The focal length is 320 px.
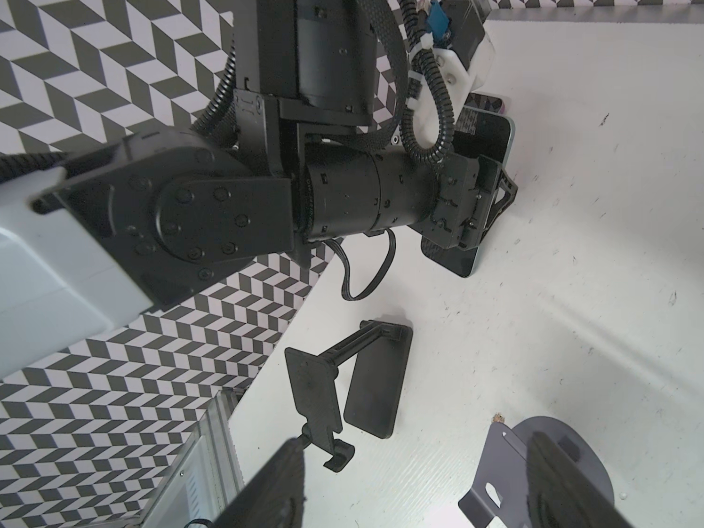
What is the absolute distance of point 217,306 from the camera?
20.54 inches

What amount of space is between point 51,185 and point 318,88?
4.49 inches

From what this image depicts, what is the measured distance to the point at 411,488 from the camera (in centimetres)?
29.0

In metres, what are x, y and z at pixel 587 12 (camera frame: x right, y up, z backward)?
(0.271, 0.274, -0.335)

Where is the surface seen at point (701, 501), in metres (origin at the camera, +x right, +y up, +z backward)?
(0.216, -0.139, -0.156)

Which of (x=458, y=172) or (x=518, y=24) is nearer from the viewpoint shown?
(x=458, y=172)

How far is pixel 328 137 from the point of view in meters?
0.186

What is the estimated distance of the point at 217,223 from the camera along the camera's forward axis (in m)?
0.152

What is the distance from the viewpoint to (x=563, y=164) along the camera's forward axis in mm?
289

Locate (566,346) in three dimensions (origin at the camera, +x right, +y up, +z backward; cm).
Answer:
(18.0, -6.4, -23.6)

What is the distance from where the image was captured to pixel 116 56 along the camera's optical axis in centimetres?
34.3

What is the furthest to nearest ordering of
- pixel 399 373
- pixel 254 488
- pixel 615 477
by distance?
pixel 399 373 > pixel 615 477 > pixel 254 488

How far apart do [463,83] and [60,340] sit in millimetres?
250

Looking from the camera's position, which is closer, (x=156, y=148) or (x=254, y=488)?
(x=254, y=488)

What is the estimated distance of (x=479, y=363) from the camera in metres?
0.283

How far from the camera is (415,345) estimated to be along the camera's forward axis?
1.108 ft

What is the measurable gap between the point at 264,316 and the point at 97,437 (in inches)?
11.13

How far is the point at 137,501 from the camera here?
0.621m

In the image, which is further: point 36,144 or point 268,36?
point 36,144

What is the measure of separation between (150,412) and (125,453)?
7.9 cm

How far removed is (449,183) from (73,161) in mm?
203

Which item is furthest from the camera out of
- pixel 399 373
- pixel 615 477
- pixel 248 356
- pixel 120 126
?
pixel 248 356
